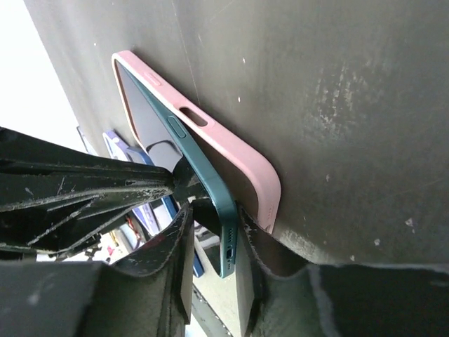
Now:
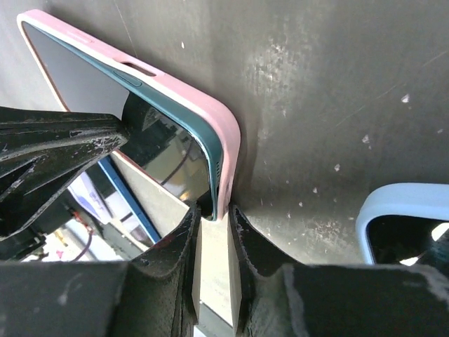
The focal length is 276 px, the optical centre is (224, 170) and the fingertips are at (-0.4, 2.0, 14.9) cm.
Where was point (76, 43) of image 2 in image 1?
[147, 84]
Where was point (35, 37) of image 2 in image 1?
[121, 73]
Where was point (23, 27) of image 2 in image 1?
[115, 63]
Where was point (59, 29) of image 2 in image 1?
[139, 70]
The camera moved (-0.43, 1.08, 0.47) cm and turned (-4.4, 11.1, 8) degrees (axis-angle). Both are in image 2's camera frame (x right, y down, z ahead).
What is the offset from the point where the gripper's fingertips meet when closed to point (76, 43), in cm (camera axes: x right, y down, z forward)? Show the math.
Match in image 1: (147, 84)
Lens distortion: small
With the camera's turn undone = (147, 84) rotated by (4.4, -11.1, -8) degrees = (68, 69)
Disparity in y = 69 - 43 = 26 px
Pixels from centre = 69 - 170 = -101 px
Depth = (focal length · move down - pixels from centre · move ahead) / disparity = (276 · 1.08 - (-101) · 0.47) / 26 = (298.08 - (-47.47)) / 26 = 345.55 / 26 = 13.3 cm
Right of the camera ≈ -7.3 cm
Down from the camera ≈ -6.2 cm
From the fingertips = (right, down, depth) - fingertips = (-7.3, -6.2, 13.3) - (-0.4, 2.0, 14.9) = (-6.9, -8.2, -1.6) cm
Between the fingers? no
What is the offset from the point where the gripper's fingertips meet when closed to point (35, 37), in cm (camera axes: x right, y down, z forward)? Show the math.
Match in image 1: (121, 73)
Lens distortion: small, but the shift is too small to rely on once the turn is undone
Depth ≈ 15.3 cm
Right of the camera ≈ -10.6 cm
Down from the camera ≈ -7.5 cm
From the fingertips = (right, down, depth) - fingertips = (-10.6, -7.5, 15.3) - (-0.4, 2.0, 14.9) = (-10.2, -9.5, 0.4) cm
Between the fingers? no
